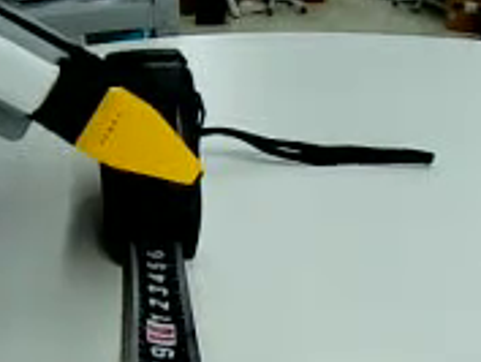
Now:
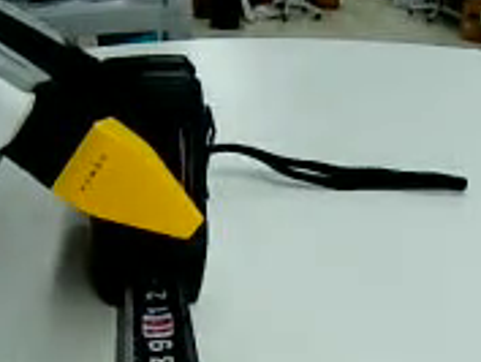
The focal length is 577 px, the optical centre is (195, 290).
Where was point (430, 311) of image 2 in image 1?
[405, 268]
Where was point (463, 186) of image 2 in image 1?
[431, 160]
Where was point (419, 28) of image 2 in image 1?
[404, 19]
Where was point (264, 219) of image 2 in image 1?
[254, 193]
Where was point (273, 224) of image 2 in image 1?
[261, 198]
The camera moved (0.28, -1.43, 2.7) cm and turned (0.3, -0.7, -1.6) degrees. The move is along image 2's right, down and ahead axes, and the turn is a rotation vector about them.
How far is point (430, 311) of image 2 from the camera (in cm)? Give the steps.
Same point in image 1: (405, 268)
Lens distortion: too large to triangulate
Depth by eye ≈ 22.1 cm
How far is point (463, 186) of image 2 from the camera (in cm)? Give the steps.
Same point in image 1: (431, 160)
Lens distortion: too large to triangulate
Depth by eye ≈ 29.8 cm
